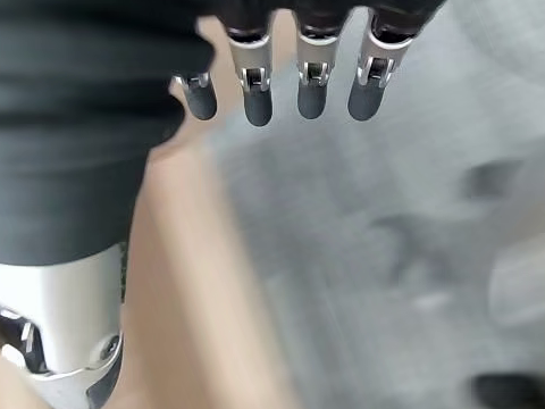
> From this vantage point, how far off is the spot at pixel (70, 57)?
4.5 cm
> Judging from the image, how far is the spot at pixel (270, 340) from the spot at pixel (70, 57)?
72.7 cm
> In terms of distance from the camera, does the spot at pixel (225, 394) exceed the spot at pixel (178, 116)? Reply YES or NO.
YES
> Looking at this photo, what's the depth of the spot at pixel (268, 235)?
75.8 cm
